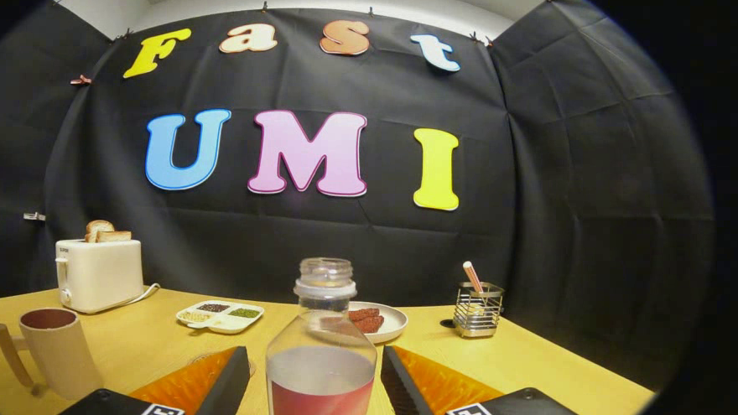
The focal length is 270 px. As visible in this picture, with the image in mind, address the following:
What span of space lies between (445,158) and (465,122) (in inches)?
7.87

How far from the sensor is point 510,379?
10.06 inches

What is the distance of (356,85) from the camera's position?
0.858m

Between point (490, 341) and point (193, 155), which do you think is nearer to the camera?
point (490, 341)

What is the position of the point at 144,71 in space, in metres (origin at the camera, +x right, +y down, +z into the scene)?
(-0.898, -0.730, 0.736)

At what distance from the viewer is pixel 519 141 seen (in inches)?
36.14

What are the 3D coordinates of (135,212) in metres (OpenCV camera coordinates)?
(-0.755, -0.008, 0.664)

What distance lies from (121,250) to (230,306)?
30.0cm

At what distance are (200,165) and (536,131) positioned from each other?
3.794 ft

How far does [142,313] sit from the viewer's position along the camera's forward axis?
36.7cm

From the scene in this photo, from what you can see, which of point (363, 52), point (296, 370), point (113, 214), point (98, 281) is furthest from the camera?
point (363, 52)

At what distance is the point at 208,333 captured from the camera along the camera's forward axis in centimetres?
33.5

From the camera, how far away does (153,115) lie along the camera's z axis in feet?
2.363

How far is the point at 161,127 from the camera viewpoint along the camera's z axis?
2.360ft

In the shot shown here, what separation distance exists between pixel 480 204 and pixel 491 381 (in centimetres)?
69.0

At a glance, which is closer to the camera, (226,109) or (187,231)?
(187,231)

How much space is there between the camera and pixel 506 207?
0.886 metres
